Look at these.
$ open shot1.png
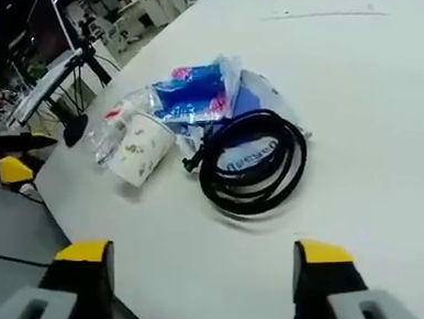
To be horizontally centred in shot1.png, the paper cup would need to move right.
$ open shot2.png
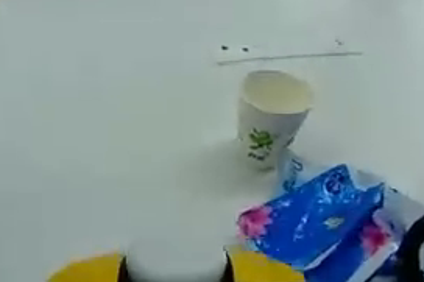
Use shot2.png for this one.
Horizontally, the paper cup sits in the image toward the right.
